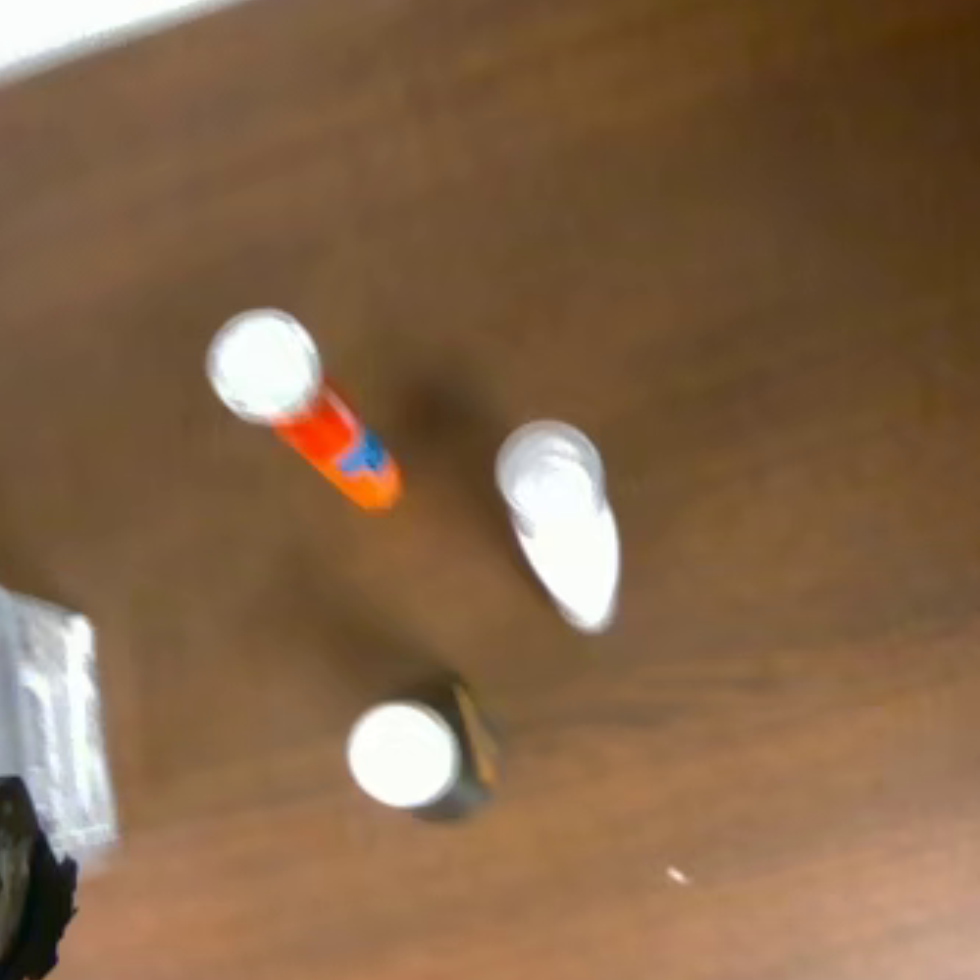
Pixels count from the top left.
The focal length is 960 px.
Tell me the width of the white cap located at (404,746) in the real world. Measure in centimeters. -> Approx. 3.5 cm.
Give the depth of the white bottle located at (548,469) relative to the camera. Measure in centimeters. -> Approx. 28.8 cm.
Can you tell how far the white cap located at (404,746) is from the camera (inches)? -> Approx. 11.5 in.
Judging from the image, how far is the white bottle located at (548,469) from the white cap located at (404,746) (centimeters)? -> Approx. 9.5 cm.
